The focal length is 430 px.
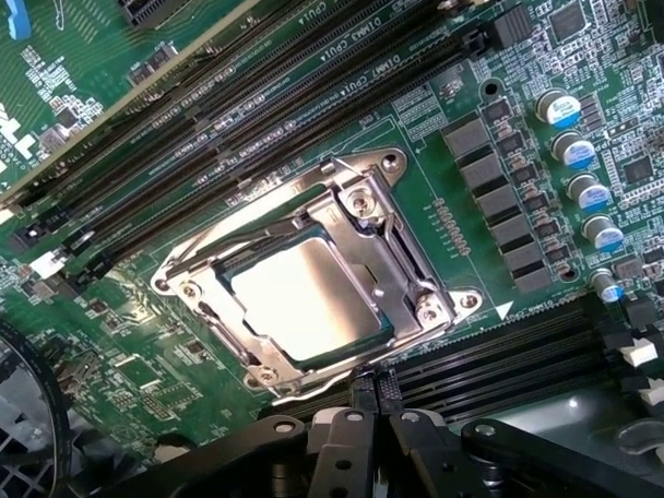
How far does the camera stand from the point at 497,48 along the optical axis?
0.300 feet

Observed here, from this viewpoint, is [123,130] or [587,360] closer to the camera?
[123,130]

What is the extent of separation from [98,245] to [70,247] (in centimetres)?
1.0

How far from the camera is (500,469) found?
91 mm

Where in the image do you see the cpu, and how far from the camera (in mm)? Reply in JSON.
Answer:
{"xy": [311, 301], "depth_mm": 144}

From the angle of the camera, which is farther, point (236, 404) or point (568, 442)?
point (236, 404)

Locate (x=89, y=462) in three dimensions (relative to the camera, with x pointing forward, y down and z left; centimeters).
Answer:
(25.7, 12.9, 14.6)

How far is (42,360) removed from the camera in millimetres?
163

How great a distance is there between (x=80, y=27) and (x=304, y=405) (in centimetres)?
15.3

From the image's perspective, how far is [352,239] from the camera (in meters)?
0.131

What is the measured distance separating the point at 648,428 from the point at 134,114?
0.193 m

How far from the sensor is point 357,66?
110 mm

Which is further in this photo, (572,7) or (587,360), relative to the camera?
(587,360)

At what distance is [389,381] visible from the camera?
138 mm

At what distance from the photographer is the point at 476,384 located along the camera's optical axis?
161 millimetres

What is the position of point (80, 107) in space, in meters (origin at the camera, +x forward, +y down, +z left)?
(0.127, -0.042, 0.075)

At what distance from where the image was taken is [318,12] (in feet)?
0.348

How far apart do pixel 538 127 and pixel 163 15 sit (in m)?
0.102
